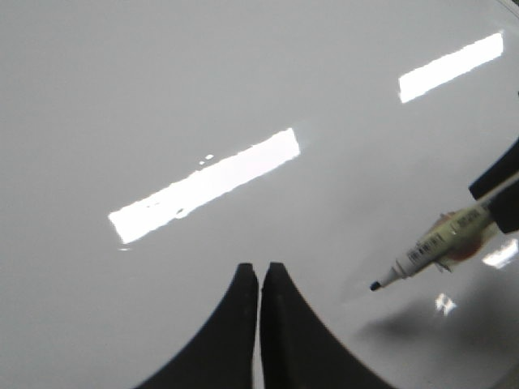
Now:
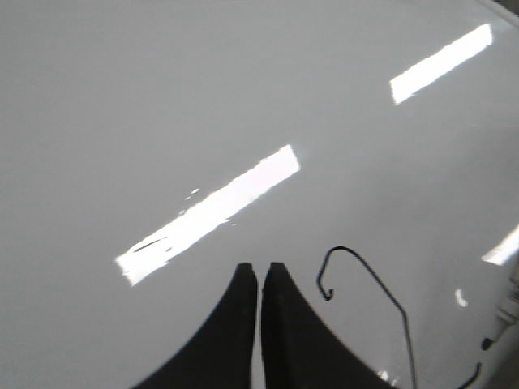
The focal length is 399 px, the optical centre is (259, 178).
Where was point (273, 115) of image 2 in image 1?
[282, 96]
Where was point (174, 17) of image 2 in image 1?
out of view
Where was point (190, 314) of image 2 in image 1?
[179, 279]
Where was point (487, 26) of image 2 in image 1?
[500, 35]
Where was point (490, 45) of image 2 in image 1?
[504, 53]
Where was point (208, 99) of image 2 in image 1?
[218, 70]
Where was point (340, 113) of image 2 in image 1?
[347, 103]
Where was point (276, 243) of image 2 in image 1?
[270, 222]
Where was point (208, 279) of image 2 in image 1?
[200, 247]
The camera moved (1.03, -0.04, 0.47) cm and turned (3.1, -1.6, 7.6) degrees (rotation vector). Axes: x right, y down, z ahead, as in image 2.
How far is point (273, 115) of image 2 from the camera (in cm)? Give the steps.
Match in image 1: (282, 96)
Lens distortion: small
With the camera's turn undone = (282, 96) rotated by (-3.1, 1.6, -7.6) degrees = (283, 115)
Disparity in x = 283 − 273 = 10 px
Pixels from centre = 283 − 259 = 24 px
Depth = (focal length × move right − pixels from centre × move ahead) / disparity = (399 × 1.03 − 24 × 0.47) / 10 = (410.97 − 11.28) / 10 = 399.69 / 10 = 40.0 cm
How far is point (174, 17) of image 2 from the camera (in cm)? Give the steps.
Match in image 1: out of view, so can't triangulate
Depth ≈ 47.2 cm
